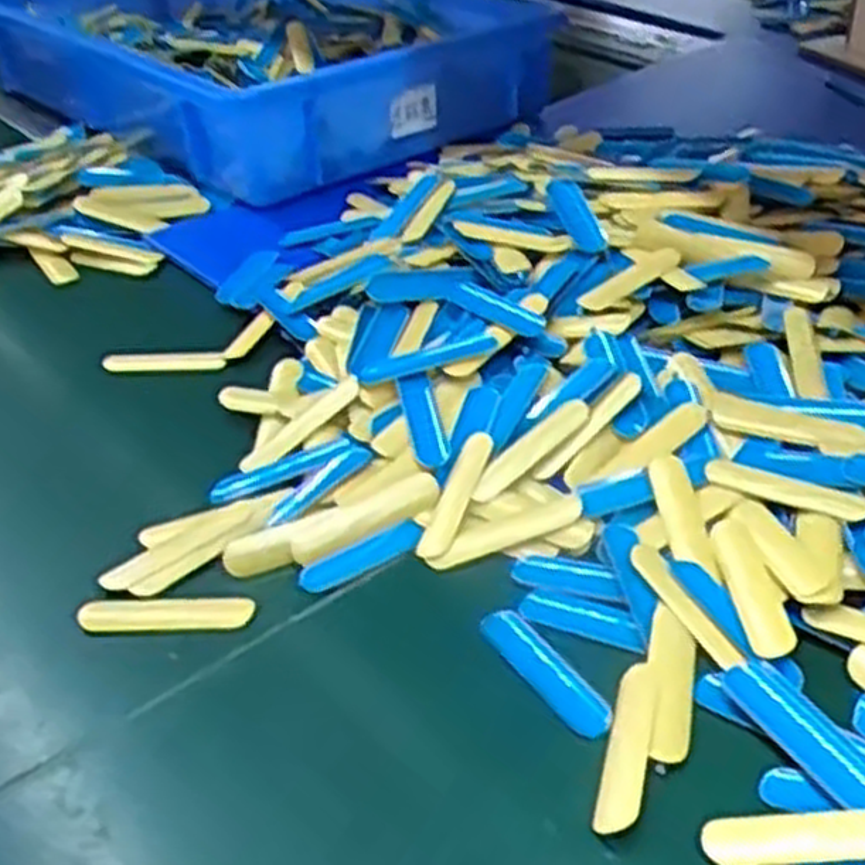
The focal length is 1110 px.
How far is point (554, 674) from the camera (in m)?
0.371
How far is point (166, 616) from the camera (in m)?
0.400
